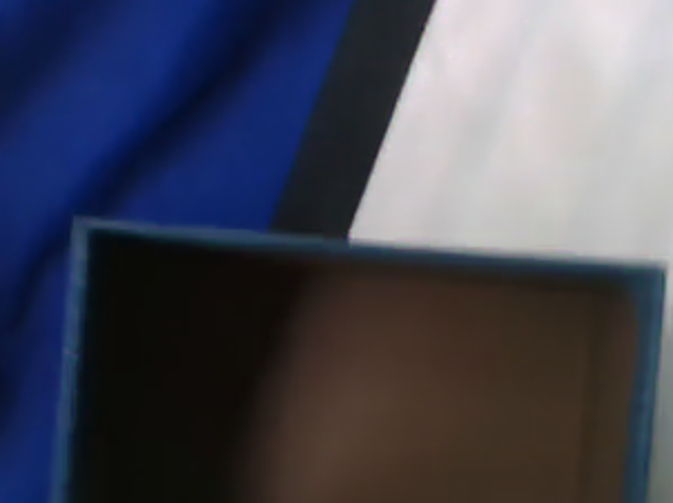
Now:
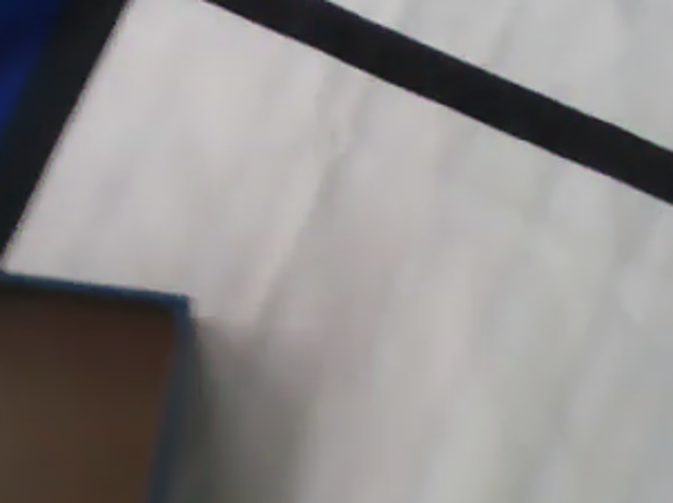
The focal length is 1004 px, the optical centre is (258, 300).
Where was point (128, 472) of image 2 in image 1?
[530, 483]
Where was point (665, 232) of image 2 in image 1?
out of view
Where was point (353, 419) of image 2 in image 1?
out of view
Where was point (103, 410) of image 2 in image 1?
[492, 408]
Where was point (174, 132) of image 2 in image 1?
[556, 50]
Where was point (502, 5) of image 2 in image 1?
out of view
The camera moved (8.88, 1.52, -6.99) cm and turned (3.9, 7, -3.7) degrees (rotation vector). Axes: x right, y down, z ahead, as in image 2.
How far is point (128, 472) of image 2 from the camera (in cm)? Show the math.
In image 1: (530, 483)
Lens distortion: small
Corrected for the turn = (530, 483) rotated by (-3.9, -7, 3.7) degrees = (391, 562)
Shift in x = 391 - 128 = 263 px
Pixels from centre = 391 - 258 = 133 px
Depth = (focal length * move right - pixels from centre * move ahead) / shift = (1004 * 8.88 - 133 * (-6.99)) / 263 = (8915.52 - (-929.67)) / 263 = 9845.19 / 263 = 37.4 cm
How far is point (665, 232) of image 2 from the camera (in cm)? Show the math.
In image 1: out of view, so can't triangulate
Estimated depth ≈ 39.7 cm
